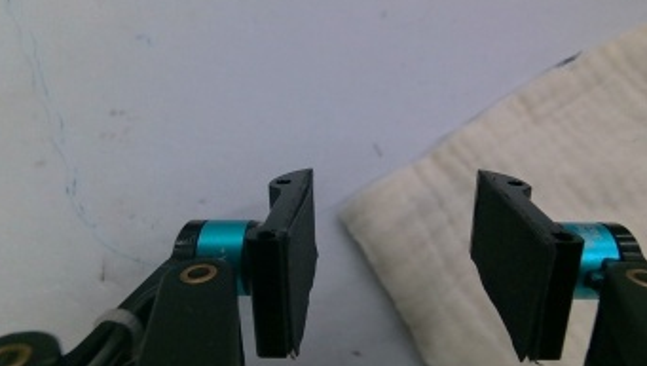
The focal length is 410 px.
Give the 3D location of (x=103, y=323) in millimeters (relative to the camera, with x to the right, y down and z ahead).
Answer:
(-33, 21, 64)

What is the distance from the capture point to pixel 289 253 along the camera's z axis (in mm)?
74

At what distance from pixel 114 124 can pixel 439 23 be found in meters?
0.136

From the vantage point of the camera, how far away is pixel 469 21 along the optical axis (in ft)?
0.598

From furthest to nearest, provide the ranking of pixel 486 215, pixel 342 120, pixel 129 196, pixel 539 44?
pixel 539 44 > pixel 342 120 > pixel 129 196 > pixel 486 215

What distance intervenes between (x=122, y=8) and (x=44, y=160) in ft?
0.232

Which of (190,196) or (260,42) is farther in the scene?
(260,42)

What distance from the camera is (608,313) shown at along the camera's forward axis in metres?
0.062

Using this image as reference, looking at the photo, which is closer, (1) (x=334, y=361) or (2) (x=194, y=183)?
(1) (x=334, y=361)

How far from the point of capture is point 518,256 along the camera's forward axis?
7.6 centimetres

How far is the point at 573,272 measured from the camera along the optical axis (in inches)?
2.59

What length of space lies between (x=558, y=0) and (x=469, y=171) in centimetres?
12.4

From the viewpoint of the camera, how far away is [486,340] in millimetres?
113

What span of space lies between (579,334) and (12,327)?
146 mm

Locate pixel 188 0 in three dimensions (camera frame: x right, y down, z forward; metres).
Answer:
(-0.054, -0.074, 0.171)

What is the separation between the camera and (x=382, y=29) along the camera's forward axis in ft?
0.571

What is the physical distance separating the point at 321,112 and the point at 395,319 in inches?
2.97

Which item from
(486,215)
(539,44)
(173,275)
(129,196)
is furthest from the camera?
(539,44)

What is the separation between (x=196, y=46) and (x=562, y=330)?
5.88 inches

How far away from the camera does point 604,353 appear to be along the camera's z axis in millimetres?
65

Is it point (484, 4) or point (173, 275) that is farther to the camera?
point (484, 4)

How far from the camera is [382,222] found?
0.129 meters

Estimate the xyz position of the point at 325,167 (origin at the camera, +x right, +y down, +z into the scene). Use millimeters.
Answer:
(1, -5, 138)
